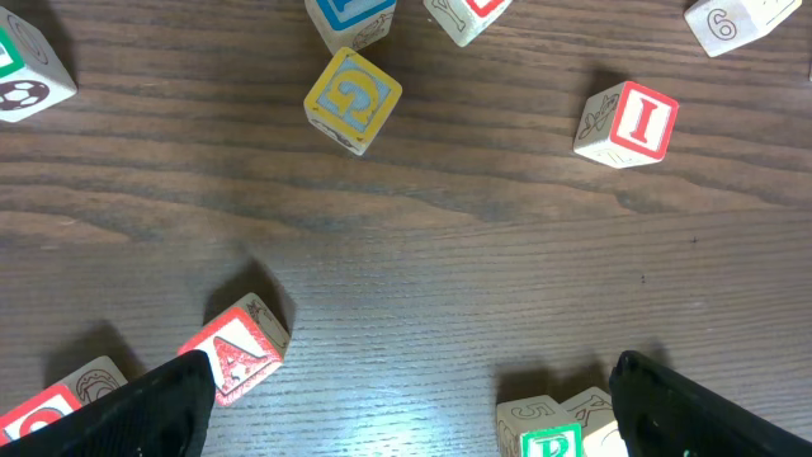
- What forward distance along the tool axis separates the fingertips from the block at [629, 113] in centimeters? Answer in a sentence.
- Counting only the direction the gripper points, the block at [629, 113] is ahead of the jaw tips by 12 centimetres.
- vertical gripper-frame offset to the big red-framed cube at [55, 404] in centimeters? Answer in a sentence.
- In the gripper frame, the vertical correction needed to align with the big red-framed cube at [55, 404] is 5 centimetres down.
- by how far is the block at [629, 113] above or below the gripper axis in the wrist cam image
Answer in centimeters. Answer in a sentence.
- In the wrist camera image, the vertical offset of the block at [629, 113] from the gripper's pointing line is 4 centimetres up.
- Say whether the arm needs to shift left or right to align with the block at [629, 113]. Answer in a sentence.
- The block at [629, 113] is positioned to the gripper's right.
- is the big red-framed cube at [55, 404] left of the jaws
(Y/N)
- Y.
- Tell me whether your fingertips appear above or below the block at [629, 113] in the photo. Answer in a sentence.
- The fingertips appear below the block at [629, 113] in the photo.
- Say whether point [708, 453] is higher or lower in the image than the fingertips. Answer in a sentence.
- In the image, point [708, 453] appears lower than the fingertips.
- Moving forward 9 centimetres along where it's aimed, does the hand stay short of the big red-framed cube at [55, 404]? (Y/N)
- N.
